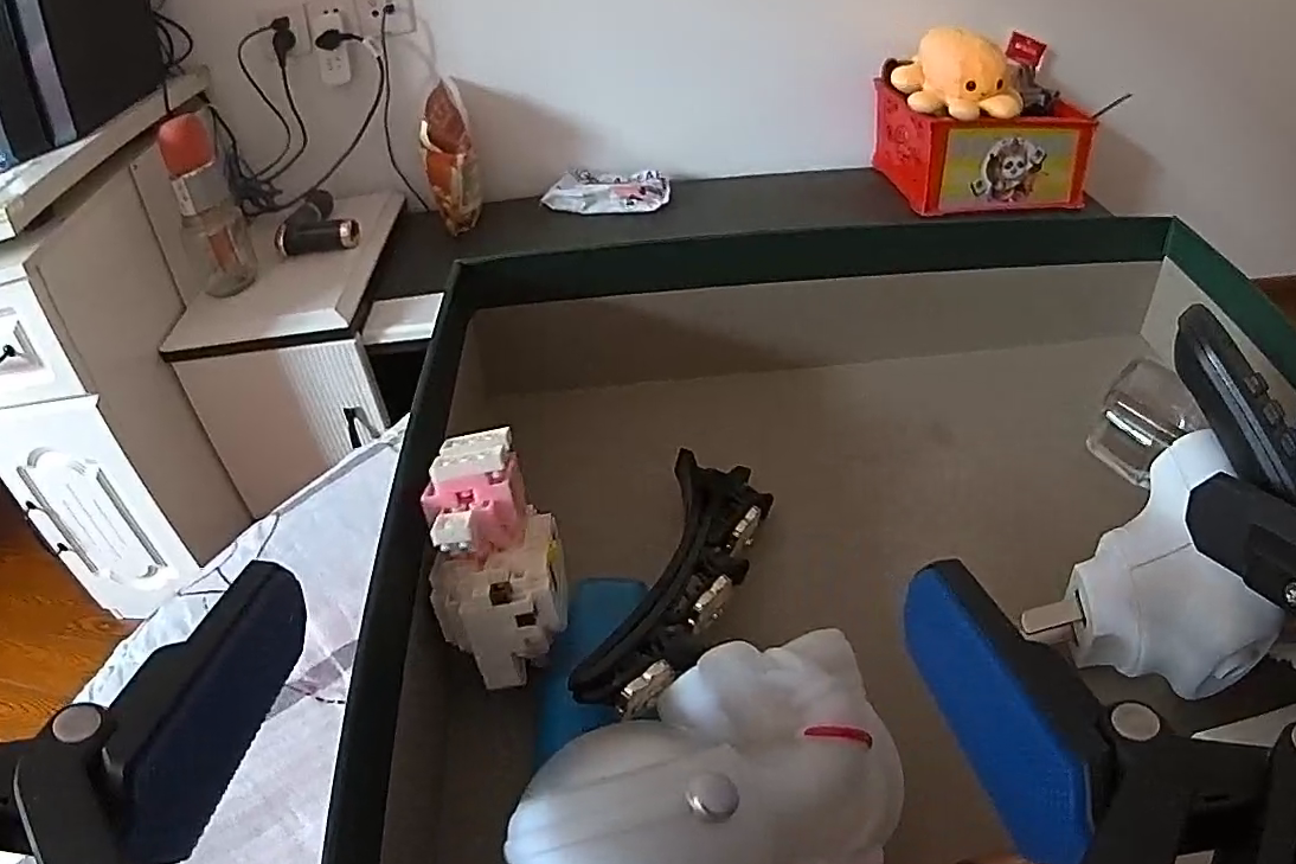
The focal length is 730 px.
(1) In the photo, is the small pink block model right or left of the red box at pixel (948, 166)? Answer in JSON.
Solution: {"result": "left"}
(2) The small pink block model doesn't move, so does the red box at pixel (948, 166) have to travel farther from the camera or closer to the camera to get to it? Answer in JSON.
Solution: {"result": "closer"}
(3) To get to the small pink block model, does the red box at pixel (948, 166) need to travel up or down in the frame? Answer in JSON.
Solution: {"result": "down"}
(4) Can you confirm whether the small pink block model is wider than 3.3 centimeters? Answer in JSON.
Solution: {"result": false}
